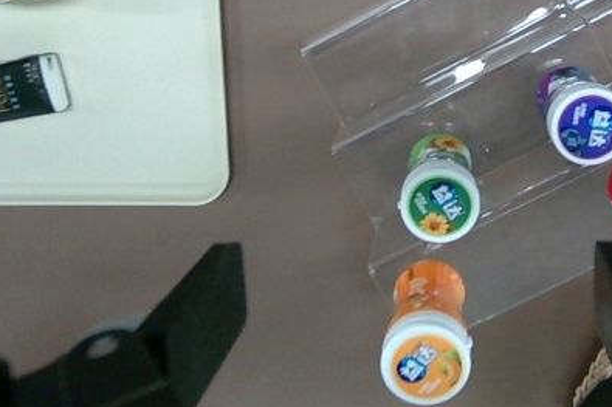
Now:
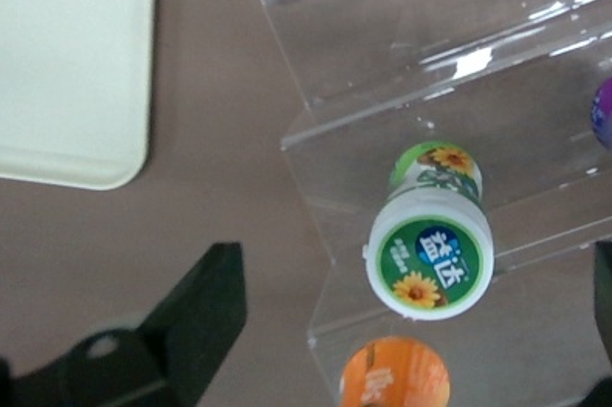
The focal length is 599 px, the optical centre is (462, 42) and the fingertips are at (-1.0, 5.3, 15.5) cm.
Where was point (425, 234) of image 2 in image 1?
[434, 187]
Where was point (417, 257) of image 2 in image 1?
[431, 203]
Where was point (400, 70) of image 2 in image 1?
[405, 89]
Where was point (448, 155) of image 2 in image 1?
[445, 141]
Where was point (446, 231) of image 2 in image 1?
[447, 184]
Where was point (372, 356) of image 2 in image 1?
[412, 272]
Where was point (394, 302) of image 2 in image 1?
[421, 233]
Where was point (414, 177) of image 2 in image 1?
[423, 156]
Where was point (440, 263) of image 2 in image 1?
[446, 205]
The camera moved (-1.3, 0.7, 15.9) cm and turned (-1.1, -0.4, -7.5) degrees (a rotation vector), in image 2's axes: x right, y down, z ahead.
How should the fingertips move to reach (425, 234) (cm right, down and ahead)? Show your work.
Same point in image 1: (434, 187)
Lens distortion: small
Without the rotation = (434, 187) rotated by (1.1, 0.4, 7.5) degrees = (420, 170)
Disparity in y = 170 - 234 = -64 px
Pixels from centre = 170 - 42 = 128 px
Depth = (focal length * move down - pixels from centre * move ahead) / disparity = (599 * 0.7 - 128 * 15.9) / (-64) = (419.3 - 2035.2) / (-64) = -1615.9 / (-64) = 25.2 cm
Right of the camera = (x - centre x) * depth / focal length = (425 - 462) * 25.2 / 599 = -1.6 cm
Down from the camera = (y - centre y) * depth / focal length = (234 - 42) * 25.2 / 599 = 8.1 cm
Offset = (right, down, depth) - fingertips = (-1.6, 8.1, 25.2) - (-1.0, 5.3, 15.5) = (-0.6, 2.8, 9.7) cm
Would closing now pinch that exact spot? no
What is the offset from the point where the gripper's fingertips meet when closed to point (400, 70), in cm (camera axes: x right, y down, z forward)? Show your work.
Same point in image 1: (405, 89)
Lens distortion: small
Without the rotation = (405, 89) rotated by (1.1, 0.4, 7.5) degrees = (404, 70)
Disparity in x = 404 - 400 = 4 px, too small to triangulate
Estimated depth ~ 40.8 cm
Right of the camera = (x - centre x) * depth / focal length = (400 - 462) * 40.8 / 599 = -4.2 cm
Down from the camera = (y - centre y) * depth / focal length = (70 - 42) * 40.8 / 599 = 1.9 cm
Offset = (right, down, depth) - fingertips = (-4.2, 1.9, 40.8) - (-1.0, 5.3, 15.5) = (-3.2, -3.4, 25.3) cm
Would closing now pinch that exact spot? no
